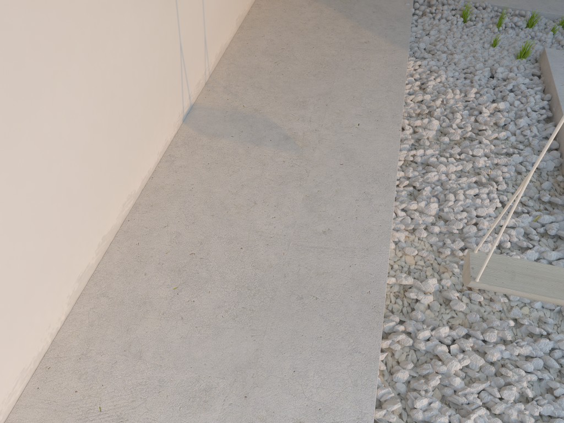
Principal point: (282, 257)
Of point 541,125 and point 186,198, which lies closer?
point 186,198

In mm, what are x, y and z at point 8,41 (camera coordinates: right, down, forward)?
(-643, -508, 1144)

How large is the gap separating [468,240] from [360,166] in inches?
23.6

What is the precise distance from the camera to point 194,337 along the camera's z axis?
1.66 metres

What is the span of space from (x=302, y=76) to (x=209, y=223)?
4.09 feet

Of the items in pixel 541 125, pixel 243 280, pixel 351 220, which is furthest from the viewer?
pixel 541 125

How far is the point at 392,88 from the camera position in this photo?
9.02ft

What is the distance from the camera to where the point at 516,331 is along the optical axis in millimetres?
1823

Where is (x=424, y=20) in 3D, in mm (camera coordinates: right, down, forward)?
(991, -1652, 3385)

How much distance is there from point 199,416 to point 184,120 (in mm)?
1526

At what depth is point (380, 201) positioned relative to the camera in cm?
215

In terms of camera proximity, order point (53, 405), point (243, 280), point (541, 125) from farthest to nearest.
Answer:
point (541, 125)
point (243, 280)
point (53, 405)

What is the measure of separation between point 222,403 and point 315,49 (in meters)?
2.29

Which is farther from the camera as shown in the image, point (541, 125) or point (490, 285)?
point (541, 125)

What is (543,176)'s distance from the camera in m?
2.42

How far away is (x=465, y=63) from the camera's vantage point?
119 inches

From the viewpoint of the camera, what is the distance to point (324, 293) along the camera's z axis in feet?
5.95

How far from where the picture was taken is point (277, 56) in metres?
2.90

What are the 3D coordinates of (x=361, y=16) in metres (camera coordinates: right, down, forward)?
(0.54, -1.63, 3.30)

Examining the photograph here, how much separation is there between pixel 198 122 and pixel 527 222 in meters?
1.62

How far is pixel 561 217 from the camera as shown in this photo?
2176 millimetres

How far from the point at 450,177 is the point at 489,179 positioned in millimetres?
220

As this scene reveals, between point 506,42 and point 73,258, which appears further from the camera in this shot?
point 506,42
